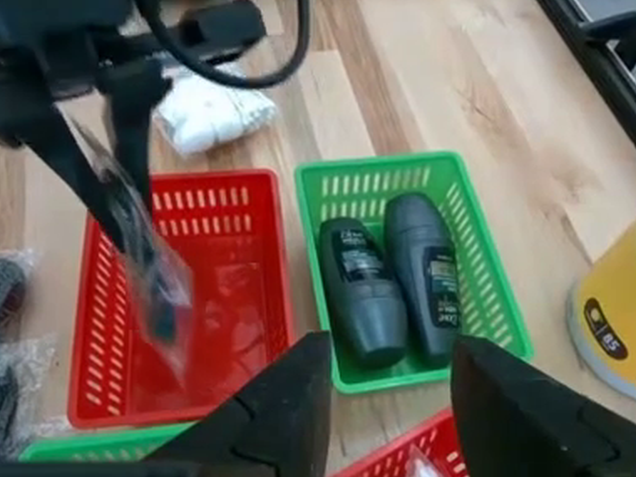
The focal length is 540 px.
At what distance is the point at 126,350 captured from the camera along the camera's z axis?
334 mm

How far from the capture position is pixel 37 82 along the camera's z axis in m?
0.22

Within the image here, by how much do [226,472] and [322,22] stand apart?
1.741 feet

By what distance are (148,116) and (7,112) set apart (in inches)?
2.16

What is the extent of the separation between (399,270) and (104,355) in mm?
180

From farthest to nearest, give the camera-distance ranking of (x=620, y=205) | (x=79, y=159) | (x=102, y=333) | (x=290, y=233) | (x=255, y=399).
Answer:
(x=620, y=205)
(x=290, y=233)
(x=102, y=333)
(x=79, y=159)
(x=255, y=399)

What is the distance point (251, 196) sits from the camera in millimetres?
360

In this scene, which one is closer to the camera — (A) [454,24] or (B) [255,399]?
(B) [255,399]

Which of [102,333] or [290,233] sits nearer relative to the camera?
[102,333]

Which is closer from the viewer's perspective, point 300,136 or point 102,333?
point 102,333

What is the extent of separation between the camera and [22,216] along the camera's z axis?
1.276 feet

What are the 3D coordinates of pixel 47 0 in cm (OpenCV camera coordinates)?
(-9.2, -8.1, 19.2)

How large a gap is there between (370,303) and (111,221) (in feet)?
0.49

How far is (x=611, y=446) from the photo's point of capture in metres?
0.06

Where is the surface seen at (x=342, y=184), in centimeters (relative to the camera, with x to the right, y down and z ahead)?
(1.7, -3.6, 36.7)

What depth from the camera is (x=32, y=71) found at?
0.729 ft

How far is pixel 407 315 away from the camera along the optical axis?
0.33 metres

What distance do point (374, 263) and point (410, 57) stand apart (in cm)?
25.1

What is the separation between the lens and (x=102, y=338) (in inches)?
12.11

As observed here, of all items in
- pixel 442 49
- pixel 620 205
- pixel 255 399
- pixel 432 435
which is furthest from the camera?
pixel 442 49

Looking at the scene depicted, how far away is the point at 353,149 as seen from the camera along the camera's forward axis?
440 mm

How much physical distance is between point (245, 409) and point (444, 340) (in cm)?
27.3

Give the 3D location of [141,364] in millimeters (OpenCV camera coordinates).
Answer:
(-108, 77, 335)
